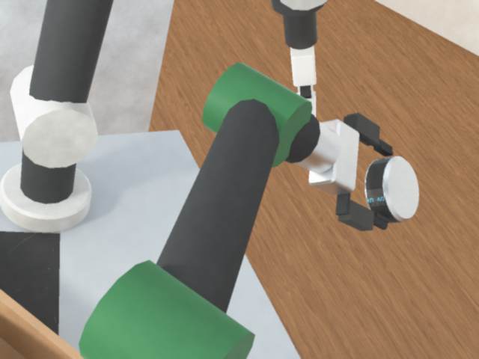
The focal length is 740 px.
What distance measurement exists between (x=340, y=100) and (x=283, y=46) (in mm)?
444

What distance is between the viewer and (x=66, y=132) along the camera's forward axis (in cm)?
98.7

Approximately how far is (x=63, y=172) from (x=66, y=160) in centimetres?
4.3

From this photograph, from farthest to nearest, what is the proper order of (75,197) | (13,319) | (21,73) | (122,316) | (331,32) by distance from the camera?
1. (331,32)
2. (75,197)
3. (21,73)
4. (13,319)
5. (122,316)

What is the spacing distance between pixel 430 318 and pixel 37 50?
179.3cm

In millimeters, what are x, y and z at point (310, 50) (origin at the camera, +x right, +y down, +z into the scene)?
(106, -192, 1093)

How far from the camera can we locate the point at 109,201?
117.2 cm

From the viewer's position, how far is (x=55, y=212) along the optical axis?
42.39 inches

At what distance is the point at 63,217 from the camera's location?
1.08 meters

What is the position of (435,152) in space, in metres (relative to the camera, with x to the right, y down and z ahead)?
(0.835, -0.116, 3.129)

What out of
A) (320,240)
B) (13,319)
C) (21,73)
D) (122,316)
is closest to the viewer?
(122,316)

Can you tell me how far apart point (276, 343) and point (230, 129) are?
0.45 metres

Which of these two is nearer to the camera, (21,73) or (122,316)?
(122,316)

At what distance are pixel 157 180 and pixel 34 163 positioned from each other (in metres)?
0.27

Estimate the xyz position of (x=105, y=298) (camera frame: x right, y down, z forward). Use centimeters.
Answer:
(-8.4, 7.5, 46.3)

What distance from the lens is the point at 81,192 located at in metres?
1.12

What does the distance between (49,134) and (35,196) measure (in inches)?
5.36

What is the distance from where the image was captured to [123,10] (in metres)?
1.32

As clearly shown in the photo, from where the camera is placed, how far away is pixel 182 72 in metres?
3.13

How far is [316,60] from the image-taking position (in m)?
3.48

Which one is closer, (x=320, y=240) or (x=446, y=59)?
(x=320, y=240)

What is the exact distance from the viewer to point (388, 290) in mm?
2436

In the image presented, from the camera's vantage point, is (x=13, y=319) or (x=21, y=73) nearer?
(x=13, y=319)
